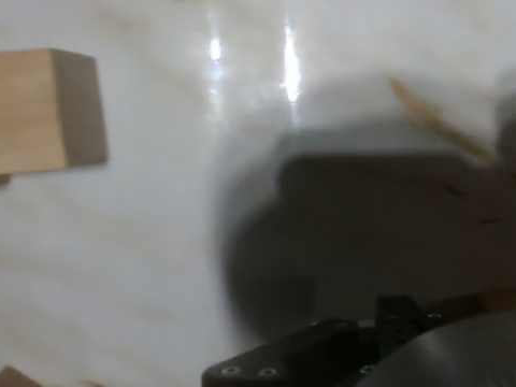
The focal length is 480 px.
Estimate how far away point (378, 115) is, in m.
0.249
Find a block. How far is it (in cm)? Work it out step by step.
Location: (31, 106)
Edges: (25, 50), (35, 171)
Span in pixels = √((35 - 25)² + (171 - 50)²) = 121 px
Actual span ≈ 4.8 cm
Depth = focal length × actual span / span in pixels = 480 × 4.8 / 121 = 19.0 cm
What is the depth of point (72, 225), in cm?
25.2
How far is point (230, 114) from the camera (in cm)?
24.7
